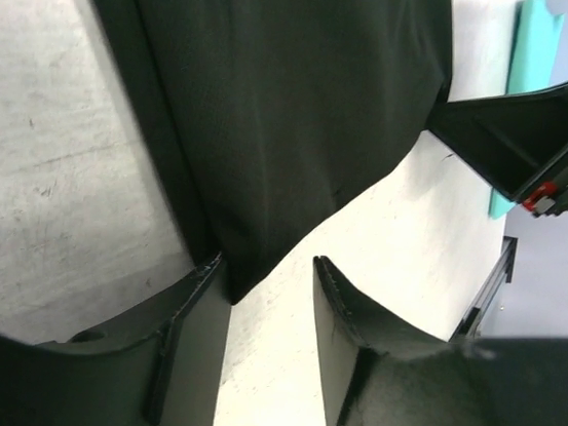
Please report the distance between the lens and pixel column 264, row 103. 14.9 cm.
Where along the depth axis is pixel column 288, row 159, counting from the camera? Roughly 16.4 cm from the viewpoint.
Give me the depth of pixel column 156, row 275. I'd say 13.3 cm.
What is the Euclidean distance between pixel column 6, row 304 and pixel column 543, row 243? roughly 77.6 cm
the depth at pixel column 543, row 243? Close to 68.1 cm.
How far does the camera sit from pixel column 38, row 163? Somewhere near 9.9 cm.
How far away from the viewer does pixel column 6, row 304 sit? Pixel column 6, row 304 sits about 9.9 cm away.
